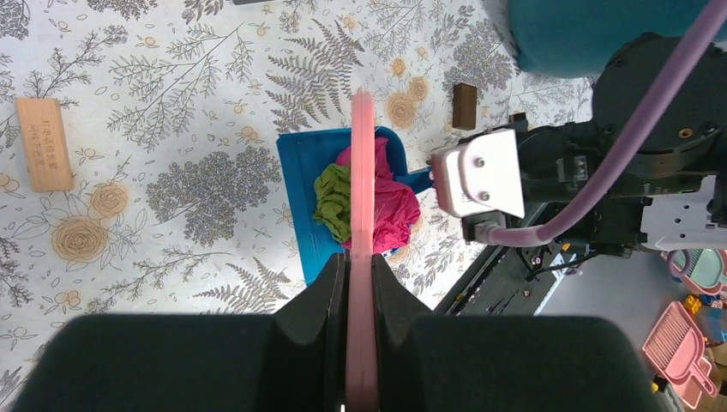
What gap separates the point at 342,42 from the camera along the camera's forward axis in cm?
43.5

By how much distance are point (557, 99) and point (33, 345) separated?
74.3cm

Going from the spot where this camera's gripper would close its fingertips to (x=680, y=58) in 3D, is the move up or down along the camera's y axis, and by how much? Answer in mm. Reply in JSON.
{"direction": "up", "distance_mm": 68}

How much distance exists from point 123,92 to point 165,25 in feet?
0.252

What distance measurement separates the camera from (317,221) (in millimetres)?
296

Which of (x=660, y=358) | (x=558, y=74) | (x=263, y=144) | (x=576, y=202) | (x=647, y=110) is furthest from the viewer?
(x=660, y=358)

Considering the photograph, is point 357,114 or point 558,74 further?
point 558,74

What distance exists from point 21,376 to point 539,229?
0.412 meters

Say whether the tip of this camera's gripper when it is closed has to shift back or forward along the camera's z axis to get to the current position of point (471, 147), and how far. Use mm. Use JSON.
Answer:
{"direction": "forward", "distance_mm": 60}

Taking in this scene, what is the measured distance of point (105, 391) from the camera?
3.0cm

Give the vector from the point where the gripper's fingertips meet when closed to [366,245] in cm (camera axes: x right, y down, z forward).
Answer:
(0.3, -0.6, -1.9)

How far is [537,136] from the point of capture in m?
0.248

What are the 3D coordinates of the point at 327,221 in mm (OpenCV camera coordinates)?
(-29, 8, 285)

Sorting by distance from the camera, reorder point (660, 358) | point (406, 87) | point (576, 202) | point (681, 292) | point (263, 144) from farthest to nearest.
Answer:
point (681, 292) > point (660, 358) > point (406, 87) > point (263, 144) > point (576, 202)

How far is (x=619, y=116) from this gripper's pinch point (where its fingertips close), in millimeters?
154

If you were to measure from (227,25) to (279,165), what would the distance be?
0.151 metres

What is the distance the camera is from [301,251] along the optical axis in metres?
0.297

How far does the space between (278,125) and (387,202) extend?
7.18 inches

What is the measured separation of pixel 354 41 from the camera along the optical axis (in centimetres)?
44.2

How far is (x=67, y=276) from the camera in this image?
1.041 ft

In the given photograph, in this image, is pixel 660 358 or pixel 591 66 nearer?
pixel 591 66

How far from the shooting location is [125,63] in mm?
335

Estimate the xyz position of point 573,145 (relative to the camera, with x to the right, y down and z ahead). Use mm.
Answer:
(137, -42, 240)

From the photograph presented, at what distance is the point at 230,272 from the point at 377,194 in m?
0.194

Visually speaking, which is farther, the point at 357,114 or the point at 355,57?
the point at 355,57

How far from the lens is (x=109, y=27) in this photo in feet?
1.080

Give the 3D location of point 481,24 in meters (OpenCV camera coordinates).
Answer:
(0.170, -0.272, 0.537)
